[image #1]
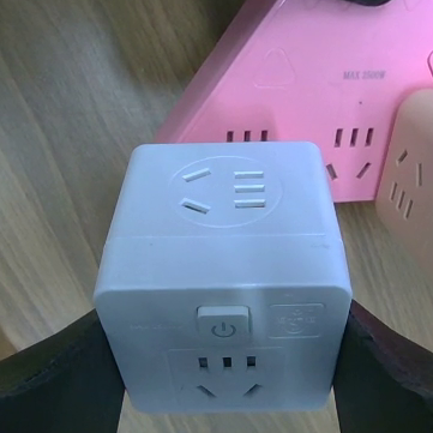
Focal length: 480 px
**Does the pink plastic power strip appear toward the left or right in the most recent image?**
right

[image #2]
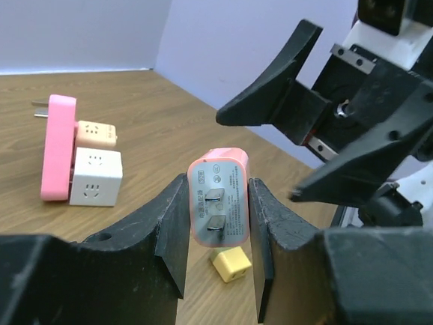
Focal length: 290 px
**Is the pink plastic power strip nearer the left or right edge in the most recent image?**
left

